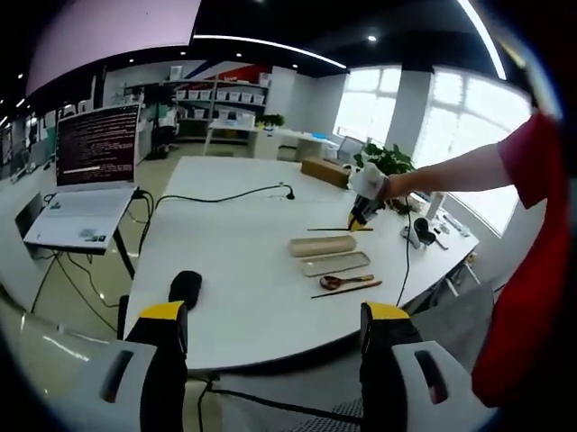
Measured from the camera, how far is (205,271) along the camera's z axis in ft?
1.353

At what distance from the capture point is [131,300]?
28.0 cm

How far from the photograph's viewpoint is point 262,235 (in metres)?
0.576

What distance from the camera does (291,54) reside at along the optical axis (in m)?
3.936

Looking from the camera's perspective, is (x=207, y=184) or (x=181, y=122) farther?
(x=181, y=122)

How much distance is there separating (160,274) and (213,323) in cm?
17.4

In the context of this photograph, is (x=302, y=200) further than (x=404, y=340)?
Yes

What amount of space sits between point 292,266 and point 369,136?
3809 millimetres

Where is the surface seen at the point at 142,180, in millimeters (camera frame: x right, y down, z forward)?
(-2333, -623, 2513)

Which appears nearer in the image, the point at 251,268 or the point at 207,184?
the point at 251,268

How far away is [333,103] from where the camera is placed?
4.340m

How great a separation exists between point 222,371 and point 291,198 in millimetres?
707

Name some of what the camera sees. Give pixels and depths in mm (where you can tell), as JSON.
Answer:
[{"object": "laptop", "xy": [86, 180]}, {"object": "chopstick", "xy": [326, 229], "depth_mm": 673}, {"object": "cardboard box", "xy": [325, 171], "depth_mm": 1131}, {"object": "potted plant", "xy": [388, 162], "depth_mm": 1023}]

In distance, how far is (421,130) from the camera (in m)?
2.148

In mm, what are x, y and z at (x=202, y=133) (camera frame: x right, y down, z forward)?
(-2421, -2527, 4976)

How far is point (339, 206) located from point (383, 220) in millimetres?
246

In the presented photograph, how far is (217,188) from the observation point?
30.88 inches

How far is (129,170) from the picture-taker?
0.396 meters
